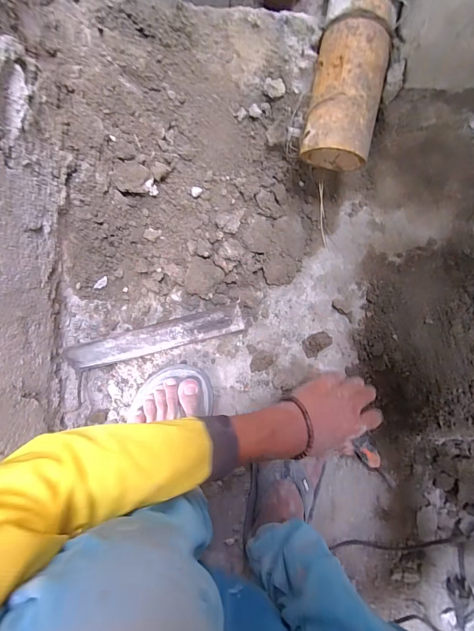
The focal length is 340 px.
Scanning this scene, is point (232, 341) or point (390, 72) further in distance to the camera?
point (232, 341)

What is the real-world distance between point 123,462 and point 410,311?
401 millimetres

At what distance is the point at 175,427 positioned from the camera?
0.995 feet

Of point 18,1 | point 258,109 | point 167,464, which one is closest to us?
point 167,464

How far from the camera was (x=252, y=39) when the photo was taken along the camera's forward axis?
0.436 meters

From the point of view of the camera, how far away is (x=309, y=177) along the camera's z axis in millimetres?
479

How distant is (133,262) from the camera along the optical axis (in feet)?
1.598

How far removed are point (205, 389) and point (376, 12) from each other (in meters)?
0.472

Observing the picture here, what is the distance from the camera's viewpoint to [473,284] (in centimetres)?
46.2

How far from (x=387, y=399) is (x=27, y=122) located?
0.539 meters

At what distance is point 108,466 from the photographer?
26.5cm

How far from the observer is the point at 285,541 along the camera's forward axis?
0.397 m

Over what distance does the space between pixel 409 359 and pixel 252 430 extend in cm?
25.6

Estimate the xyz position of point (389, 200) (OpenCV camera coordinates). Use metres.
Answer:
(0.216, -0.164, 0.489)

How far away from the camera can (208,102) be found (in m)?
0.464

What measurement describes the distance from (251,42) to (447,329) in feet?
1.474

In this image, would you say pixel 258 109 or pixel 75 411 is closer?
pixel 258 109

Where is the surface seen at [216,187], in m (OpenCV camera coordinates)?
(-0.029, -0.180, 0.482)

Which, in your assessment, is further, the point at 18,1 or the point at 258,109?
the point at 258,109

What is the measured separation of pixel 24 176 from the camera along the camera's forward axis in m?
0.353

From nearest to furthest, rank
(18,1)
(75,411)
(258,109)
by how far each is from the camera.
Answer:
(18,1), (258,109), (75,411)

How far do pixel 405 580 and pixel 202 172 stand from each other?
27.26 inches

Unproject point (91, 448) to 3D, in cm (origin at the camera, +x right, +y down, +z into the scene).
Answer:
(-11.1, 10.2, 26.4)
